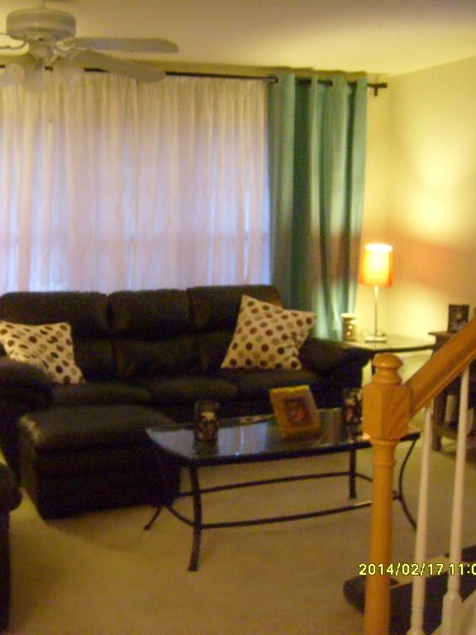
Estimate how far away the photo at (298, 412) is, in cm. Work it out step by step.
Endpoints: (289, 386), (302, 439)
Real span ≈ 26.0 cm
Apparent span = √((302 − 289)² + (439 − 386)²) = 55 px
Focal length ≈ 860 px
Depth = focal length × real span ÷ apparent span = 860 × 26.0 ÷ 55 = 406.5 cm
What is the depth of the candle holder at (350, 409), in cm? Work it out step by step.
Endpoints: (352, 387), (351, 435)
Real span ≈ 23.9 cm
Apparent span = √((352 − 351)² + (435 − 387)²) = 48 px
Depth = focal length × real span ÷ apparent span = 860 × 23.9 ÷ 48 = 428.2 cm
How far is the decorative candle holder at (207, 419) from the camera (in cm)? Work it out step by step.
Endpoints: (206, 400), (206, 443)
Real span ≈ 20.0 cm
Apparent span = 443 − 400 = 43 px
Depth = focal length × real span ÷ apparent span = 860 × 20.0 ÷ 43 = 400.0 cm
